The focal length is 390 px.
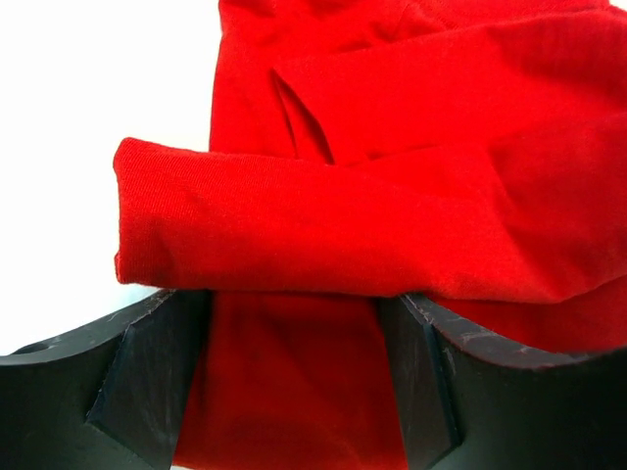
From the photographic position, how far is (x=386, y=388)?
138mm

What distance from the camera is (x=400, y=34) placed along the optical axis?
180mm

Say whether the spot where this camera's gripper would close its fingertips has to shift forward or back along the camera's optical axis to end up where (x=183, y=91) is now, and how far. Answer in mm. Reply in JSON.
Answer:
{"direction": "forward", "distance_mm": 30}

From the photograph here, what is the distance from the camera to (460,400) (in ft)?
0.232

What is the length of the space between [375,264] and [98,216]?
12.2cm

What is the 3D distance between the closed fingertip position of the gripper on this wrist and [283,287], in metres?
0.032

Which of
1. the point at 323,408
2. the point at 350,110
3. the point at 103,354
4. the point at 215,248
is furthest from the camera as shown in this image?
the point at 350,110

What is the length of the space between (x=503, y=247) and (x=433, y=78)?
0.287 ft

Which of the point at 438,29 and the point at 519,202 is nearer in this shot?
the point at 519,202

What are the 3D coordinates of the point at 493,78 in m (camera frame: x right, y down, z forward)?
(0.086, -0.074, 0.175)

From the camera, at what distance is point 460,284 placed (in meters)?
0.120

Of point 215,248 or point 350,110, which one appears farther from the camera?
point 350,110

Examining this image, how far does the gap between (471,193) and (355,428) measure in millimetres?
96

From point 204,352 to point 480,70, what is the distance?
170 millimetres

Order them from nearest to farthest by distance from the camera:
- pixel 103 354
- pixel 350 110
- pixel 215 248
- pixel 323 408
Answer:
pixel 103 354 < pixel 215 248 < pixel 323 408 < pixel 350 110

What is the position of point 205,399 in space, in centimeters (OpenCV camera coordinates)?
(-3.4, 5.4, 12.9)

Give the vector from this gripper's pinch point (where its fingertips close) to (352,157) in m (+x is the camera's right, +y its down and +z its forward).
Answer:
(0.024, -0.051, 0.010)

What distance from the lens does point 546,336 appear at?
0.150 metres

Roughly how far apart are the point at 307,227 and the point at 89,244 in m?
0.104

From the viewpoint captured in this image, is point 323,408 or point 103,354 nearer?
point 103,354

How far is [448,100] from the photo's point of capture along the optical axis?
0.171m

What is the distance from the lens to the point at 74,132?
169 millimetres

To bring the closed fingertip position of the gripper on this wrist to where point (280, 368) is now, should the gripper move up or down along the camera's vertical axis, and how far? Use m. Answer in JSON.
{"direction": "down", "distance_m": 0.029}

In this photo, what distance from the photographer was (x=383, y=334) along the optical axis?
145mm

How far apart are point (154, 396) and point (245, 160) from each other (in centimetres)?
7.2

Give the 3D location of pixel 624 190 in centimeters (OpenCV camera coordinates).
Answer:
(12.3, -1.9, 14.7)

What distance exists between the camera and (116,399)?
0.081 metres
